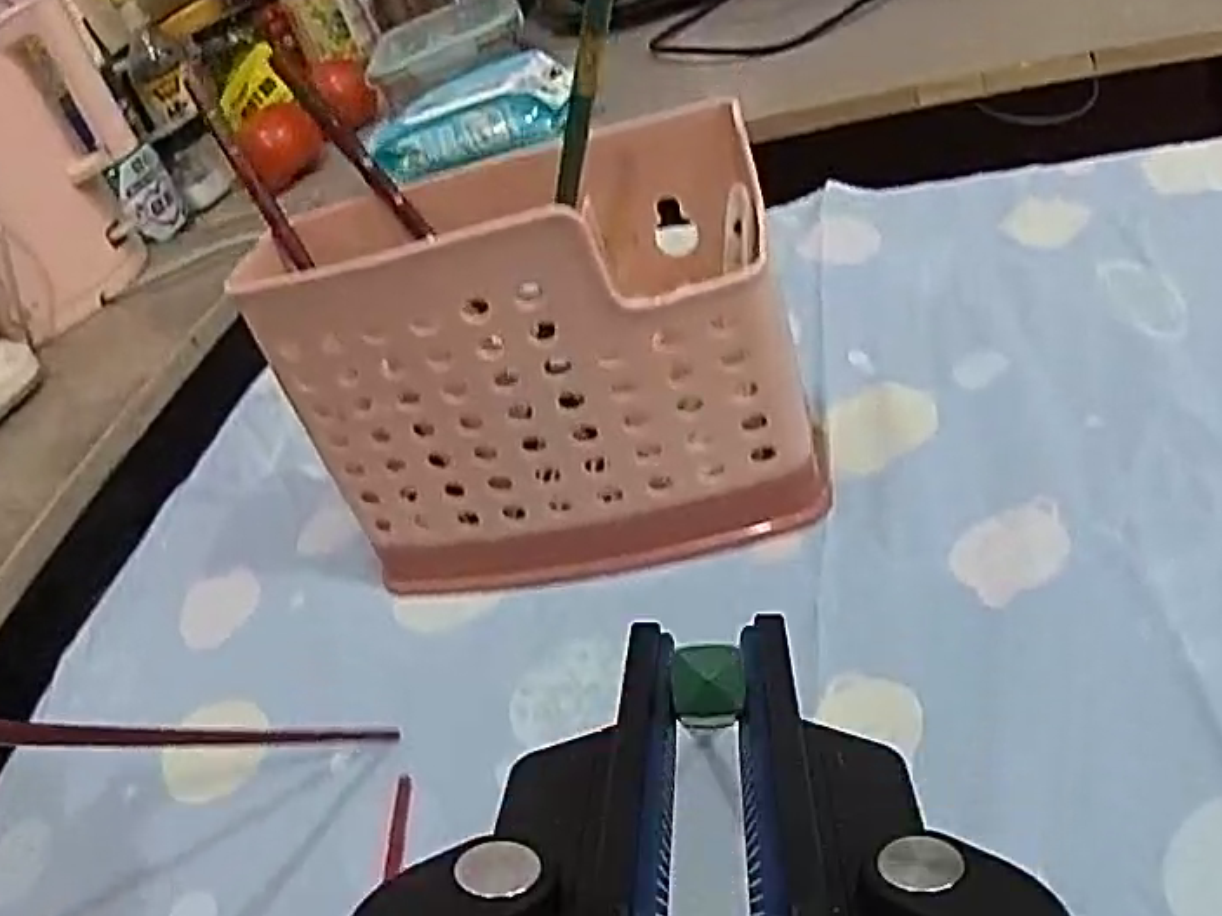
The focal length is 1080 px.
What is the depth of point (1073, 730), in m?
0.283
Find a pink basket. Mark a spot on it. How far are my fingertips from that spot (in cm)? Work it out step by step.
Where the fingertips would meet: at (720, 687), depth ≈ 12.9 cm
Pink basket: at (525, 395), depth ≈ 36.0 cm
Ahead = object depth - fingertip depth = 36.0 - 12.9 = 23.1 cm
Right of the fingertips ≈ -6.4 cm
Down from the fingertips ≈ -3.5 cm
Straight-line distance = sqrt(ahead^2 + right^2 + down^2) = sqrt(23.1^2 + (-6.4)^2 + (-3.5)^2) = 24.2 cm
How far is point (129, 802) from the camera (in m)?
0.359
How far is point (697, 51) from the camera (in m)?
0.809
